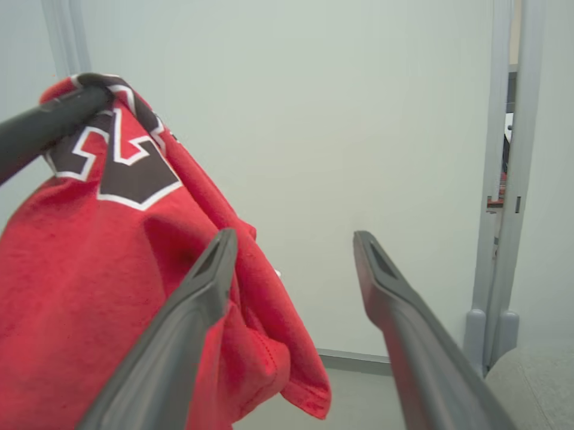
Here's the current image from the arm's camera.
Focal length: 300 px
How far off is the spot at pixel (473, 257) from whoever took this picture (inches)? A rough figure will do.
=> approximately 25 inches
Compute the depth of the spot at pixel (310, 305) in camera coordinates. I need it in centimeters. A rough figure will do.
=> approximately 77 centimeters
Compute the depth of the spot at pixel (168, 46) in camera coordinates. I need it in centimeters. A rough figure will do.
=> approximately 69 centimeters
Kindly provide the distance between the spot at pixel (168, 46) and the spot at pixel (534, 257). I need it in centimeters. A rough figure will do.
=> approximately 95 centimeters
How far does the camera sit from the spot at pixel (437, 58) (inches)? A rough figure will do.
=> approximately 22 inches
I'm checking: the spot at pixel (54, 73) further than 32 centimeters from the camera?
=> yes
